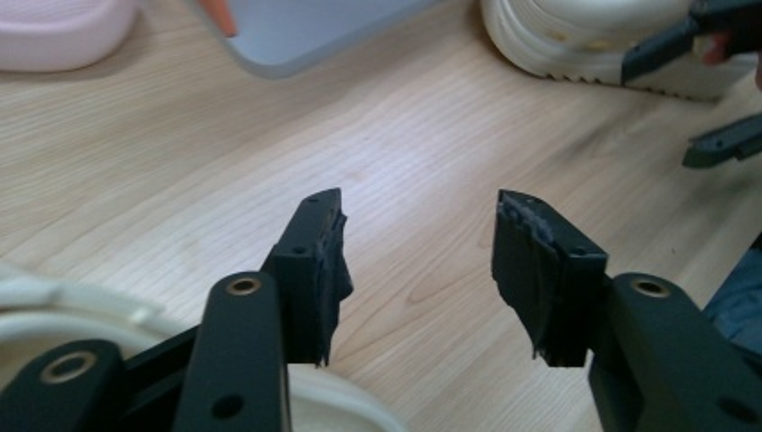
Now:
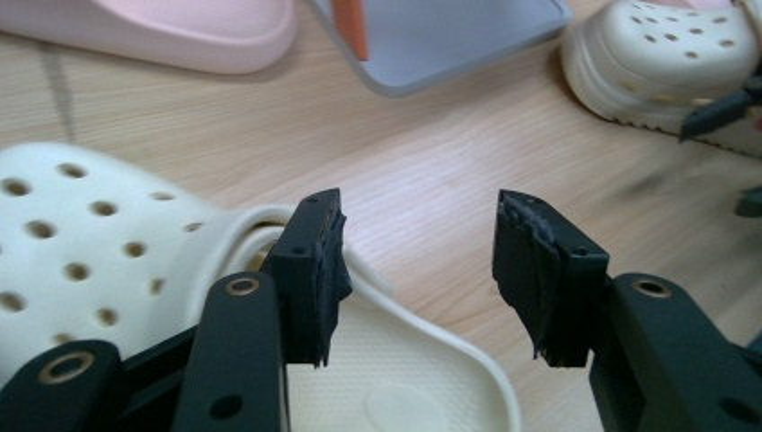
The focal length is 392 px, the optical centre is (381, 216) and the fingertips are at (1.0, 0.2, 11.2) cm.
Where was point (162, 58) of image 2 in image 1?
out of view
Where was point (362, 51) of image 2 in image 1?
[228, 24]
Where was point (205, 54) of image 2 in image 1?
[5, 48]
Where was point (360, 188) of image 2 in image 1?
[238, 197]
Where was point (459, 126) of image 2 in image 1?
[362, 105]
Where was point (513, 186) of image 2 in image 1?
[431, 168]
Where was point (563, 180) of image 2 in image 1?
[492, 154]
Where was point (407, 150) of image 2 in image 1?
[297, 142]
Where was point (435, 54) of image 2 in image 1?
[327, 19]
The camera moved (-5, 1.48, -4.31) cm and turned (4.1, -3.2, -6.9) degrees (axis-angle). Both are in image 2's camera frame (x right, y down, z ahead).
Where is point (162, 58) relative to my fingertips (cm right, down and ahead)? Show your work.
Match in image 1: out of view, so can't triangulate
Depth by eye ≈ 24.6 cm
Right of the camera ≈ -13.9 cm
Down from the camera ≈ -10.0 cm
Offset = (right, down, depth) - fingertips = (-13.9, -10.0, 24.6) - (1.0, 0.2, 11.2) = (-14.9, -10.2, 13.4) cm
Between the fingers? no
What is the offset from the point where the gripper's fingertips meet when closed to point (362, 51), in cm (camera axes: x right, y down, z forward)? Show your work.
Match in image 1: (228, 24)
Lens distortion: small
Without the rotation = (228, 24) rotated by (-4.1, 3.2, 6.9) degrees = (278, 46)
Shift in x = 278 - 362 = -84 px
Pixels from centre = 278 - 381 = -103 px
Depth = (focal length × move right - pixels from centre × move ahead) / shift = (392 × (-5) - (-103) × (-4.31)) / (-84) = (-1960 - 443.93) / (-84) = -2403.93 / (-84) = 28.6 cm
Right of the camera = (x - centre x) × depth / focal length = (362 - 381) × 28.6 / 392 = -1.4 cm
Down from the camera = (y - centre y) × depth / focal length = (51 - 216) × 28.6 / 392 = -12.0 cm
Offset = (right, down, depth) - fingertips = (-1.4, -12.0, 28.6) - (1.0, 0.2, 11.2) = (-2.4, -12.2, 17.4) cm
Between the fingers? no
